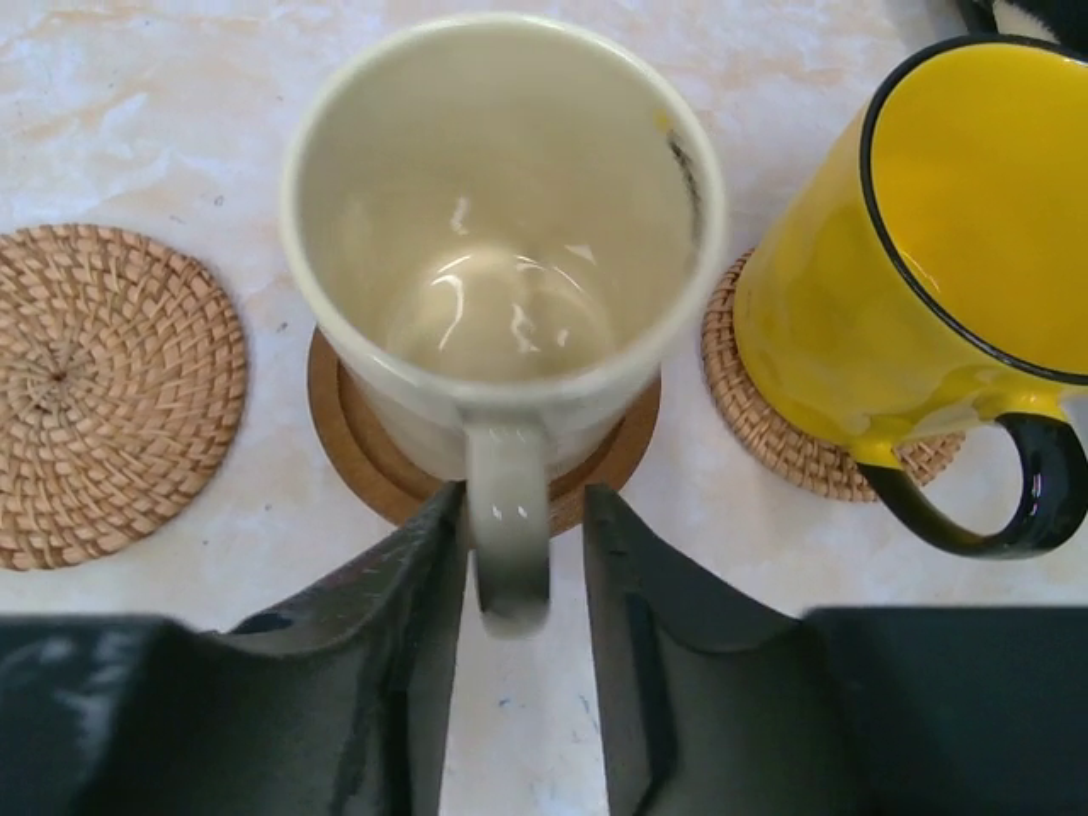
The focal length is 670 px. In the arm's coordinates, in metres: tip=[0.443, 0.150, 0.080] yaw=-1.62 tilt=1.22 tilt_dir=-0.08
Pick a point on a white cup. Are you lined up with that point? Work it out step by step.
White cup: at (504, 220)
Spot straight below the gripper: (527, 503)
Gap right in the image ~ -0.007 m
Gap up in the image ~ 0.066 m
Image right, in the arm's axes = (cos(yaw), sin(yaw)) = (cos(-1.62), sin(-1.62)) = (-0.049, -0.999)
Image up, in the arm's axes = (-sin(yaw), cos(yaw)) = (0.999, -0.049)
Move = gap right * image right + gap up * image up = -0.007 * (-0.049, -0.999) + 0.066 * (0.999, -0.049) = (0.066, 0.004) m
New position = tip + move = (0.443, 0.150) + (0.066, 0.004) = (0.509, 0.154) m
Length of the move = sqrt(0.066**2 + 0.004**2) = 0.066 m
Lined up (within 0.02 m)? 0.066 >= 0.02, so no
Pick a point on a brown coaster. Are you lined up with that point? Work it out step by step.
Brown coaster: at (810, 463)
Spot straight below the gripper: (527, 503)
Gap right in the image ~ 0.096 m
Gap up in the image ~ 0.027 m
Image right, in the arm's axes = (cos(yaw), sin(yaw)) = (cos(-1.62), sin(-1.62)) = (-0.049, -0.999)
Image up, in the arm's axes = (-sin(yaw), cos(yaw)) = (0.999, -0.049)
Move = gap right * image right + gap up * image up = 0.096 * (-0.049, -0.999) + 0.027 * (0.999, -0.049) = (0.022, -0.097) m
New position = tip + move = (0.443, 0.150) + (0.022, -0.097) = (0.465, 0.053) m
Length of the move = sqrt(0.022**2 + (-0.097)**2) = 0.099 m
Lined up (within 0.02 m)? 0.099 >= 0.02, so no
